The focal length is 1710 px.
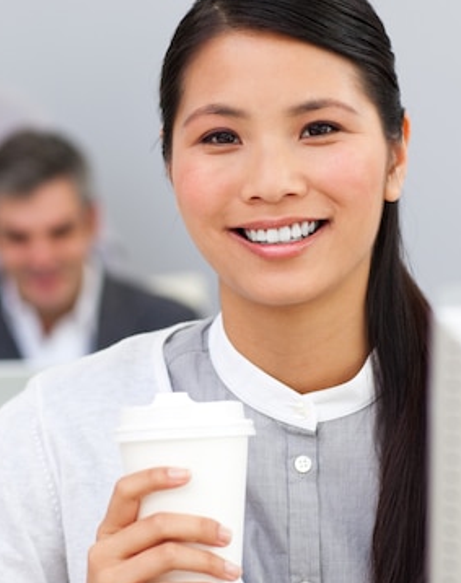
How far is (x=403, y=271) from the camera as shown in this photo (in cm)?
145

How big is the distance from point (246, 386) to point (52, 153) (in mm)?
2129

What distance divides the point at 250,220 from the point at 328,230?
0.20 ft

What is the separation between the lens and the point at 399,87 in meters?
1.43

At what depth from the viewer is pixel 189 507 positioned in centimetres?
107

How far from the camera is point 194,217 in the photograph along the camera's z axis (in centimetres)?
135

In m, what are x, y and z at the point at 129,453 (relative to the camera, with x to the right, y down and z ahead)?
(-0.06, 0.10, 1.08)

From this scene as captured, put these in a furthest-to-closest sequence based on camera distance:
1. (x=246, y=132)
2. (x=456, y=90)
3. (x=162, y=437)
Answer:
1. (x=456, y=90)
2. (x=246, y=132)
3. (x=162, y=437)

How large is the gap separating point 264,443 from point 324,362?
0.08m

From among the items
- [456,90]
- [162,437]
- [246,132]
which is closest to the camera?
[162,437]

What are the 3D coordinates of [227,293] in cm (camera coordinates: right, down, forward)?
(0, 0, 143)

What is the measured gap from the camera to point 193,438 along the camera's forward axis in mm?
1052

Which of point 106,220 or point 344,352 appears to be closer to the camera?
point 344,352

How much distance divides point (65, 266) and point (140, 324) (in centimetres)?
29

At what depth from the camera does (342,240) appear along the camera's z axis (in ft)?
4.41

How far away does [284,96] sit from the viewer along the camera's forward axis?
1305 millimetres

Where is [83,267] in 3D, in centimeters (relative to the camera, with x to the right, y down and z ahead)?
(-30, -5, 350)

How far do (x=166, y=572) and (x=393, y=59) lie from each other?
0.52 meters

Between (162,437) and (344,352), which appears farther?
(344,352)

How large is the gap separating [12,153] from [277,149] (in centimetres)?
226

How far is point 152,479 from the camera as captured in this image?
3.49ft

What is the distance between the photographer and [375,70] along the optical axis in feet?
4.46
